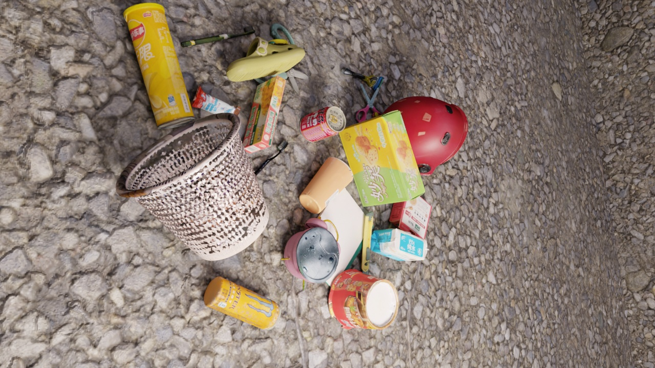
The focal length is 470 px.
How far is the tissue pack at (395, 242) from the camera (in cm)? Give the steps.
Opposite edges: (371, 236), (426, 254)
Real span parallel to the image plane ≈ 14.7 cm
Span in the image = √((426 − 371)² + (254 − 236)²) = 58 px
Distance = focal length × real span ÷ span in the image = 470 × 14.7 ÷ 58 = 119.1 cm
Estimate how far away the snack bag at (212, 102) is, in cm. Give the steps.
Opposite edges: (195, 108), (239, 106)
Real span parallel to the image plane ≈ 8.7 cm
Span in the image = √((239 − 195)² + (108 − 106)²) = 44 px
Distance = focal length × real span ÷ span in the image = 470 × 8.7 ÷ 44 = 92.9 cm
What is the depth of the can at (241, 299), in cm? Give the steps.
Opposite edges: (206, 288), (277, 319)
Real span parallel to the image plane ≈ 14.8 cm
Span in the image = √((277 − 206)² + (319 − 288)²) = 77 px
Distance = focal length × real span ÷ span in the image = 470 × 14.8 ÷ 77 = 90.3 cm
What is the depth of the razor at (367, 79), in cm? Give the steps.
Opposite edges: (341, 71), (382, 81)
Real span parallel to the image plane ≈ 11.3 cm
Span in the image = √((382 − 341)² + (81 − 71)²) = 42 px
Distance = focal length × real span ÷ span in the image = 470 × 11.3 ÷ 42 = 126.5 cm
